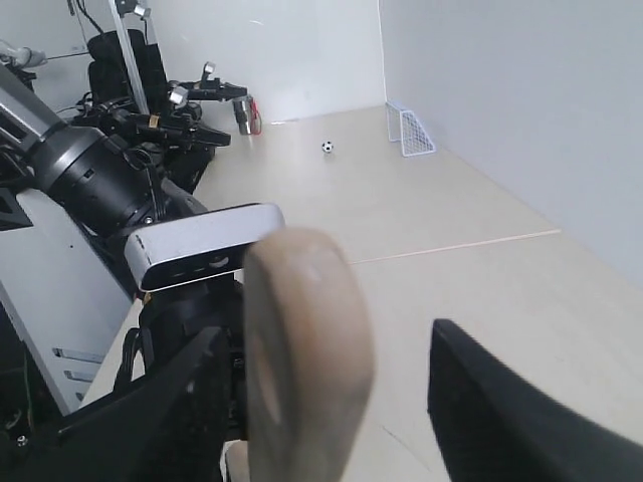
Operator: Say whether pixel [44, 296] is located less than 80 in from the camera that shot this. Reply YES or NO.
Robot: YES
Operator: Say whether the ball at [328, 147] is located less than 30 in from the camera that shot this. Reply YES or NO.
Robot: NO
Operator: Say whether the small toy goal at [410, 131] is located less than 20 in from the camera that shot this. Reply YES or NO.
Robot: NO
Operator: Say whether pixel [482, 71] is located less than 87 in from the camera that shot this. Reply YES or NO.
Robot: YES
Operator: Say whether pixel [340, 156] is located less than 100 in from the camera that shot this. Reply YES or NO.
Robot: YES
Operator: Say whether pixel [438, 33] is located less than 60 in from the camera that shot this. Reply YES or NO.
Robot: YES
